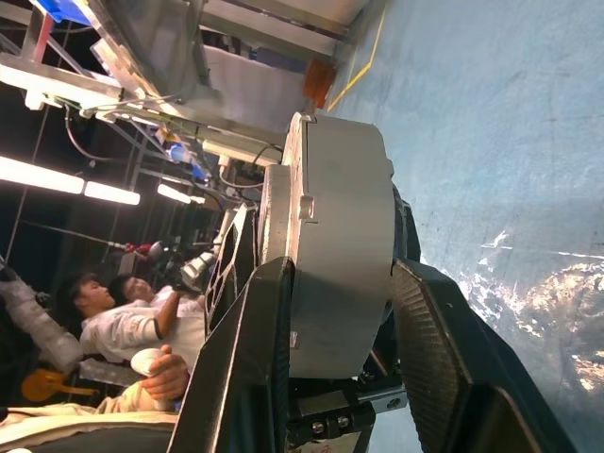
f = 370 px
Q: i need the depth for the spot at 408,343
Measure in centimeters.
A: 8.1
Q: At what distance from the camera does the round silver-grey motor housing at 340,235 appear? Measure in centimeters.
A: 9.3
Q: From the viewpoint of this shot, is the spot at 327,219 under 7.2 cm away? Write 1 for yes and 0 for no.
A: 0
Q: Tell me the distance from the viewpoint to the spot at 280,228. Measure in centimeters.
A: 10.3
